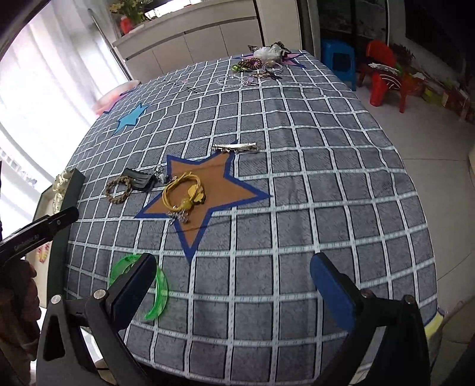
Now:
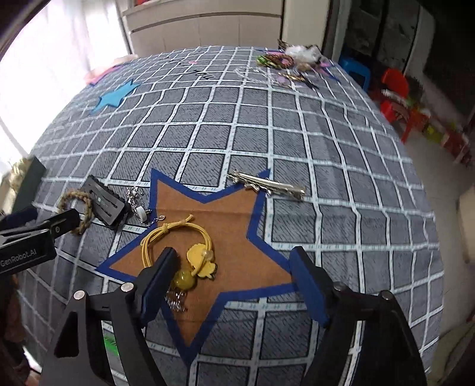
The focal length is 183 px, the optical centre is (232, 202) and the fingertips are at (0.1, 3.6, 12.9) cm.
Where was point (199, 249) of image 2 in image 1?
[194, 186]
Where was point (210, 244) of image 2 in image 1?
[200, 183]
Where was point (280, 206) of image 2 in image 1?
[243, 157]
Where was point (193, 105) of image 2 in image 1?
[188, 113]
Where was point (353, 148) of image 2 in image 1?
[304, 113]
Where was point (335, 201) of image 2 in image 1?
[283, 148]
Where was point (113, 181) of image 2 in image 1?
[142, 168]
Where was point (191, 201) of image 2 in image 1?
[191, 165]
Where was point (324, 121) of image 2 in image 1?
[280, 101]
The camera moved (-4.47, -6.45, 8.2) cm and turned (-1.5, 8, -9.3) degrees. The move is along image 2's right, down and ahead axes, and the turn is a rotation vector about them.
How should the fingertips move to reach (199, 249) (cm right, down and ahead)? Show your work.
Match in image 1: (194, 186)
Lens distortion: small
Corrected for the turn = (194, 186) rotated by (1.5, -8, 9.3) degrees = (170, 172)
Shift in y = 172 - 249 = -77 px
Pixels from centre = 172 - 202 = -30 px
Depth = (focal length * move down - pixels from centre * move ahead) / shift = (183 * (-6.45) - (-30) * 8.2) / (-77) = (-1180.35 - (-246)) / (-77) = -934.35 / (-77) = 12.1 cm
Right of the camera = (x - centre x) * depth / focal length = (199 - 232) * 12.1 / 183 = -2.2 cm
Down from the camera = (y - centre y) * depth / focal length = (249 - 202) * 12.1 / 183 = 3.1 cm
From the fingertips = (right, down, depth) - fingertips = (-2.2, 3.1, 12.1) - (0.1, 3.6, 12.9) = (-2.3, -0.5, -0.8) cm
Would closing now pinch that exact spot? maybe
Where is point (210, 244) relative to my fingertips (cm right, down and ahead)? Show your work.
Match in image 1: (200, 183)
Lens distortion: small
Corrected for the turn = (200, 183) rotated by (1.5, -8, 9.3) degrees = (177, 170)
Shift in y = 170 - 244 = -74 px
Pixels from centre = 170 - 202 = -32 px
Depth = (focal length * move down - pixels from centre * move ahead) / shift = (183 * (-6.45) - (-32) * 8.2) / (-74) = (-1180.35 - (-262.4)) / (-74) = -917.95 / (-74) = 12.4 cm
Right of the camera = (x - centre x) * depth / focal length = (210 - 232) * 12.4 / 183 = -1.5 cm
Down from the camera = (y - centre y) * depth / focal length = (244 - 202) * 12.4 / 183 = 2.8 cm
From the fingertips = (right, down, depth) - fingertips = (-1.5, 2.8, 12.4) - (0.1, 3.6, 12.9) = (-1.6, -0.8, -0.5) cm
Would closing now pinch that exact spot? yes
